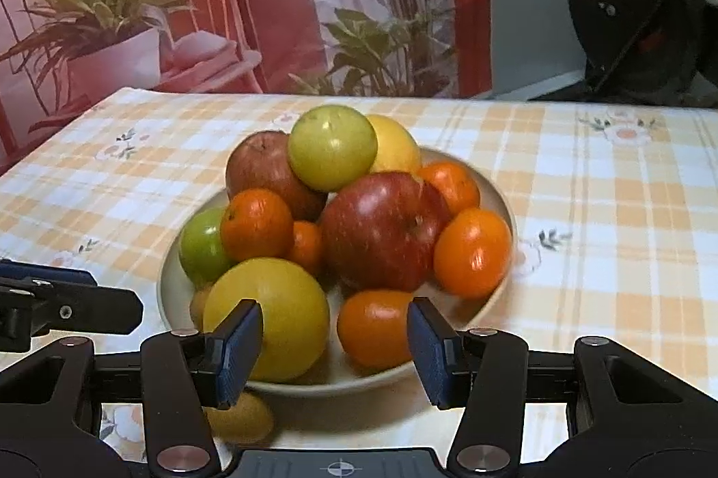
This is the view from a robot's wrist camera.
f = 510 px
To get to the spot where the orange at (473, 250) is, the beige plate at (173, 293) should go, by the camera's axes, 15.0 centimeters to the right, 3.1 centimeters up and 5.0 centimeters back.
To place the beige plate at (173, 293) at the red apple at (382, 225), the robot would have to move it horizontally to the right in the image.
